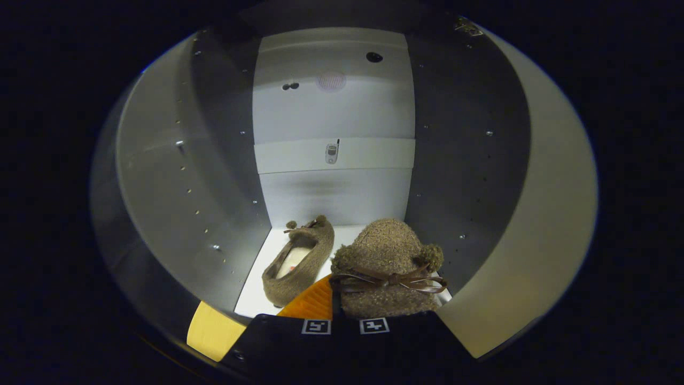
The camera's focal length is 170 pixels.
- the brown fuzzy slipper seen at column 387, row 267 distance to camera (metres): 0.112
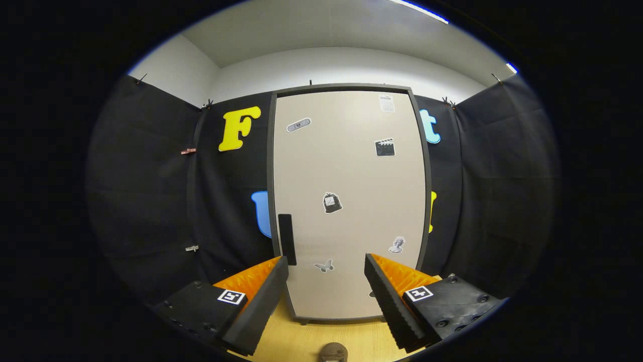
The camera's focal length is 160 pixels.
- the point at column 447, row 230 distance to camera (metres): 0.772
